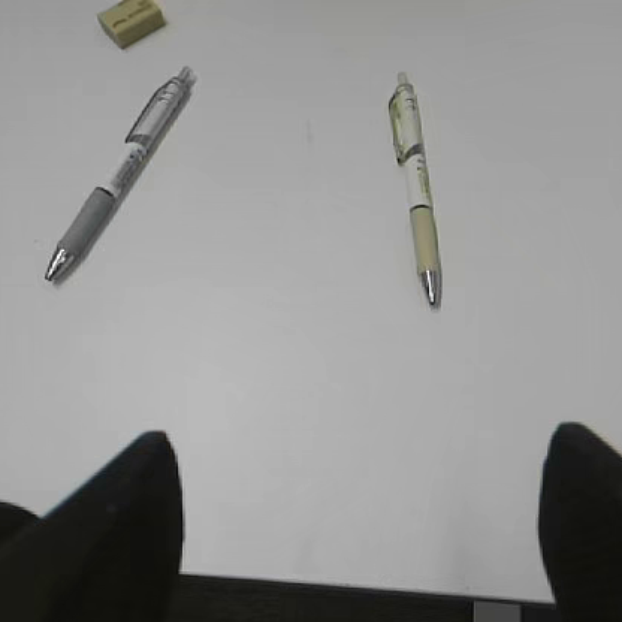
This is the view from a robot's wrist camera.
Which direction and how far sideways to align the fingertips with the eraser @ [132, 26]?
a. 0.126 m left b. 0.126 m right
a
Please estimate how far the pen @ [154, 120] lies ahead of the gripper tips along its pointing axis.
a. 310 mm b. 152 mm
a
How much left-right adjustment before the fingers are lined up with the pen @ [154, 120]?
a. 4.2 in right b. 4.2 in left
b
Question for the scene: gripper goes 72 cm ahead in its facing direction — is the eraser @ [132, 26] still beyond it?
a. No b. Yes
a
